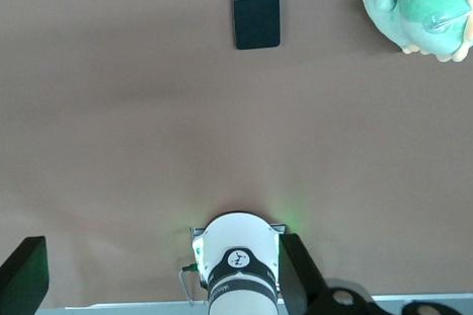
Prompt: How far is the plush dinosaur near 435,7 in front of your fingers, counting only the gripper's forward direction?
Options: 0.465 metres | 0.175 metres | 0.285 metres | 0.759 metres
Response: 0.285 metres

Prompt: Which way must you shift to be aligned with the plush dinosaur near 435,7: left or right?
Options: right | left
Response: right

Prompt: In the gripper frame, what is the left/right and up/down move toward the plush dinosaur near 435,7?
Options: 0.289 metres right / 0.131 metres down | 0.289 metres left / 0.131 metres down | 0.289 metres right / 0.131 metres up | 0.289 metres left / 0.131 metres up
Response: 0.289 metres right / 0.131 metres up

